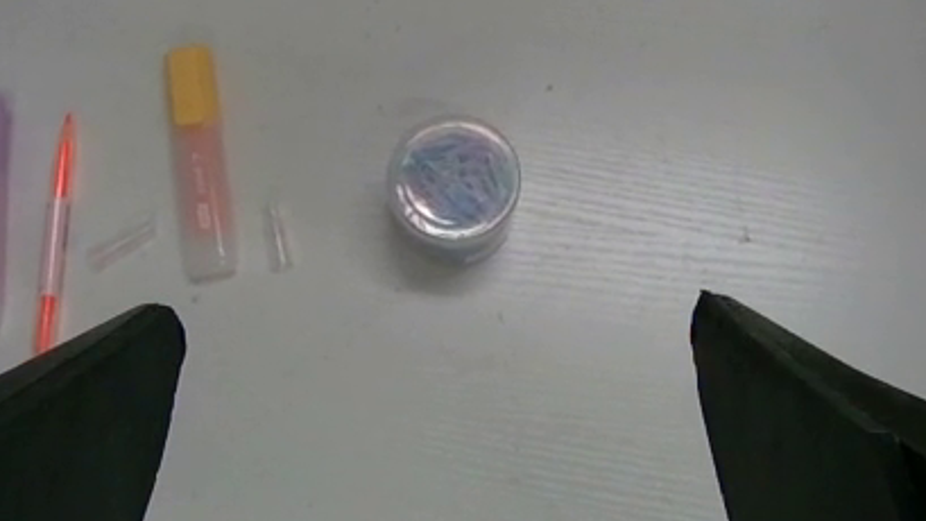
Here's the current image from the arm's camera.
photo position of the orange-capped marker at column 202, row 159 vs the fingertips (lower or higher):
Higher.
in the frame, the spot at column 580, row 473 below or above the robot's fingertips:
Below.
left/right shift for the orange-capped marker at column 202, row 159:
12.1 centimeters left.
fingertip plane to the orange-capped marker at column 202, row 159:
21.3 centimeters.
